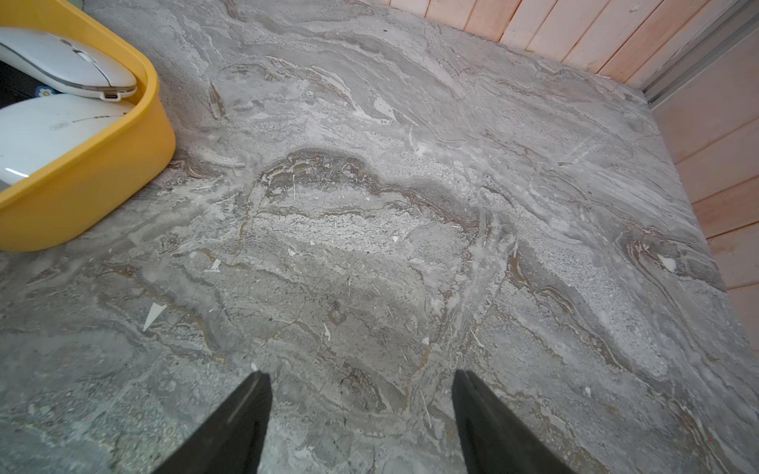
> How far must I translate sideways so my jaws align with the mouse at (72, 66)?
20.9cm left
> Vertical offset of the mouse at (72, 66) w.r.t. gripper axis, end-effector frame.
10.3cm up
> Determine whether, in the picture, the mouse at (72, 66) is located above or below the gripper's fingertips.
Above
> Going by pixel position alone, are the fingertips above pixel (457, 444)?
Yes
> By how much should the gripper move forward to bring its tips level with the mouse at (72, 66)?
Approximately 15.3cm
